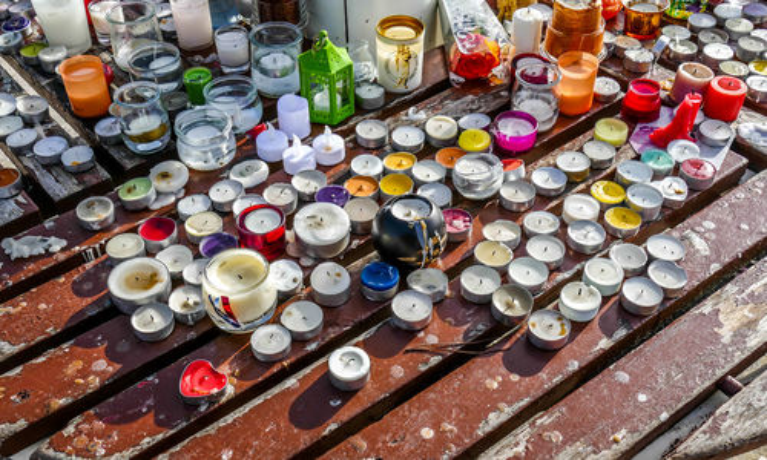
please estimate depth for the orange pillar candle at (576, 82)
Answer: 125.9 centimeters
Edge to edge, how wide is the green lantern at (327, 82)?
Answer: 5.6 centimeters
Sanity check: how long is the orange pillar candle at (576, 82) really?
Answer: 7.1 centimeters
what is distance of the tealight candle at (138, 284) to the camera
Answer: 105.4 centimeters
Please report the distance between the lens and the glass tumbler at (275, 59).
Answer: 128.7 centimeters
